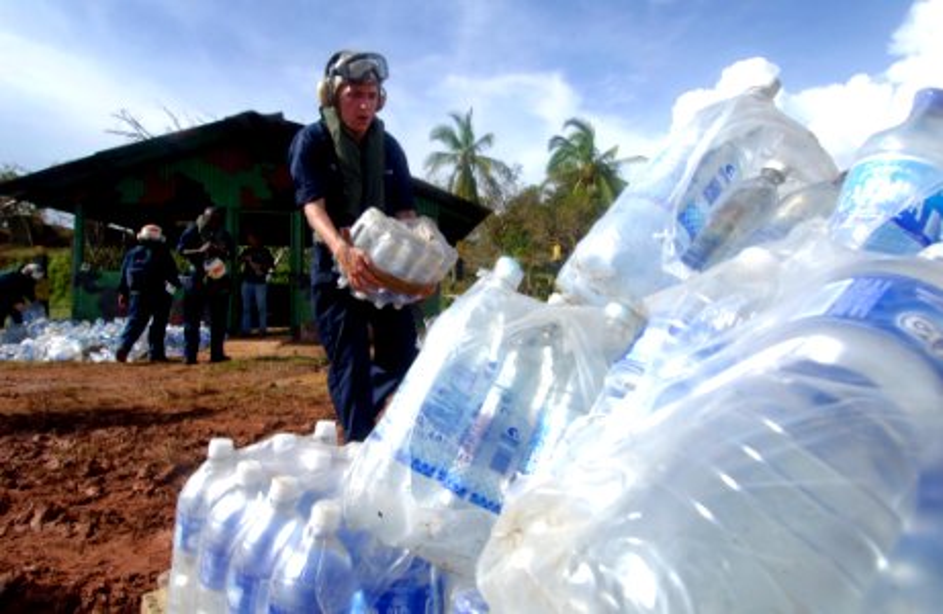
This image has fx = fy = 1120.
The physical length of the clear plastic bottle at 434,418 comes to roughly three hundred nine millimetres.
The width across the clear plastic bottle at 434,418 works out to seventy-eight millimetres.
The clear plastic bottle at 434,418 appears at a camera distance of one thousand one hundred twenty-eight millimetres.
